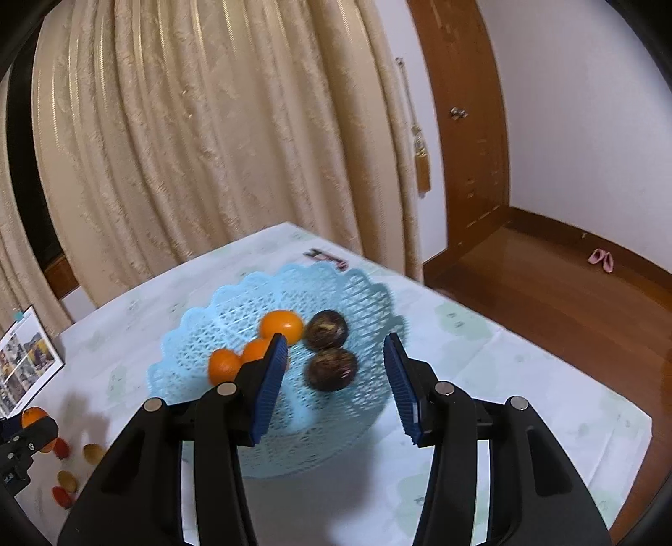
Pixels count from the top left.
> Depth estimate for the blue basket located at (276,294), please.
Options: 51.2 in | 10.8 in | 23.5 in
10.8 in
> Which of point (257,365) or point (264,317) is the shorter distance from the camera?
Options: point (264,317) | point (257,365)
point (257,365)
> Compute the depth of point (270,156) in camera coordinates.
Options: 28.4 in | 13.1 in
28.4 in
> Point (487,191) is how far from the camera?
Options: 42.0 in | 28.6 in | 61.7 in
61.7 in
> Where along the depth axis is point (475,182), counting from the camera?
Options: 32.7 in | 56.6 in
56.6 in
